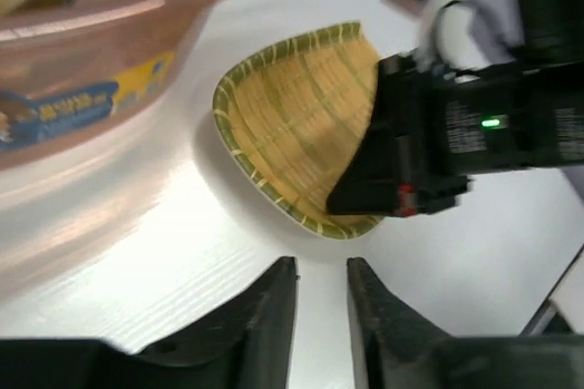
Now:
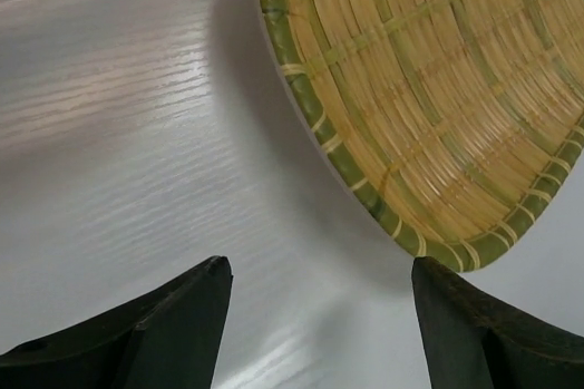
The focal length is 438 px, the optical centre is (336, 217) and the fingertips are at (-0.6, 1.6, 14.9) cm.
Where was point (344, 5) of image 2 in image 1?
[261, 118]
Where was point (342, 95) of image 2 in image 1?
[268, 162]
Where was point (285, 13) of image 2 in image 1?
[230, 128]
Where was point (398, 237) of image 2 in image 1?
[305, 223]
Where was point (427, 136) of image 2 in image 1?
[322, 177]
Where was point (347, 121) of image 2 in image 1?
[271, 174]
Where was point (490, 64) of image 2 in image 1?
[354, 133]
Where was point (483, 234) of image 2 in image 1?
[359, 220]
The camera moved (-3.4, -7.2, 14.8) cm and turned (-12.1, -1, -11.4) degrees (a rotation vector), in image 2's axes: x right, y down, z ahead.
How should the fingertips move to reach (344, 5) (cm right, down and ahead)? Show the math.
Same point in image 1: (261, 118)
Lens distortion: small
With the camera's turn undone = (261, 118) rotated by (12.1, 1, 11.4) degrees = (296, 2)
Shift in x = 296 - 344 = -48 px
Pixels from centre = 296 - 336 = -40 px
Depth = (focal length * move right - pixels from centre * move ahead) / shift = (438 * (-3.4) - (-40) * 14.8) / (-48) = (-1489.2 - (-592)) / (-48) = -897.2 / (-48) = 18.7 cm
Right of the camera = (x - centre x) * depth / focal length = (344 - 336) * 18.7 / 438 = 0.3 cm
Down from the camera = (y - centre y) * depth / focal length = (5 - 217) * 18.7 / 438 = -9.1 cm
From the fingertips = (right, down, depth) - fingertips = (0.3, -9.1, 18.7) - (-0.6, 1.6, 14.9) = (0.9, -10.7, 3.8) cm
If I closed now, would that point be between the fingertips? no
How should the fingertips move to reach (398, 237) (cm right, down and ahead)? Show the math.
Same point in image 1: (305, 223)
Lens distortion: small
With the camera's turn undone = (305, 223) rotated by (12.1, 1, 11.4) degrees = (321, 124)
Shift in y = 124 - 237 = -113 px
Pixels from centre = 124 - 217 = -93 px
Depth = (focal length * move down - pixels from centre * move ahead) / shift = (438 * (-7.2) - (-93) * 14.8) / (-113) = (-3153.6 - (-1376.4)) / (-113) = -1777.2 / (-113) = 15.7 cm
Right of the camera = (x - centre x) * depth / focal length = (398 - 336) * 15.7 / 438 = 2.2 cm
Down from the camera = (y - centre y) * depth / focal length = (237 - 217) * 15.7 / 438 = 0.7 cm
From the fingertips = (right, down, depth) - fingertips = (2.2, 0.7, 15.7) - (-0.6, 1.6, 14.9) = (2.8, -0.9, 0.8) cm
If I closed now, would that point be between the fingertips? maybe
